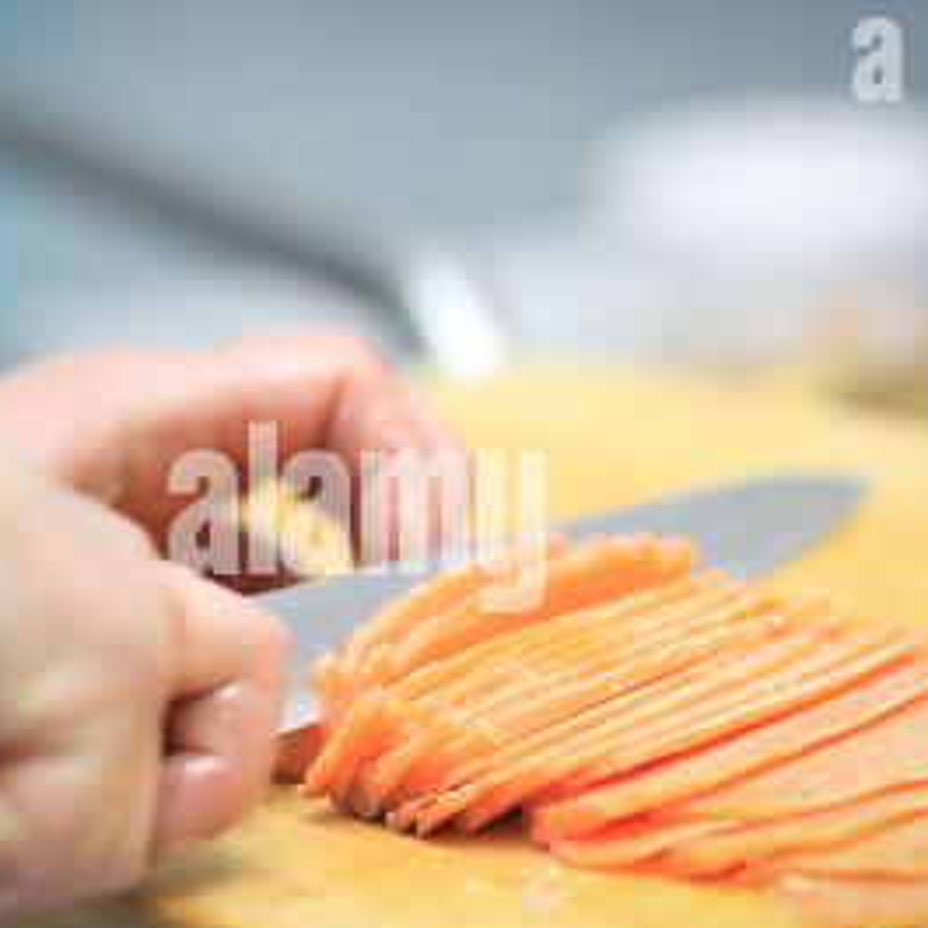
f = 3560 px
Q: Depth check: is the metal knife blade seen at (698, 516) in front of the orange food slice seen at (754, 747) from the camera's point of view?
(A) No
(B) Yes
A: A
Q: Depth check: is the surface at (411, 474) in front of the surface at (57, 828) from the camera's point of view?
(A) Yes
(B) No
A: B
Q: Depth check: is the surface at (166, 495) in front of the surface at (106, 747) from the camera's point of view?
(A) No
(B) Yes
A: A
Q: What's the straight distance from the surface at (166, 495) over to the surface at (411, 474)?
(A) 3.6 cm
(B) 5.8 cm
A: B
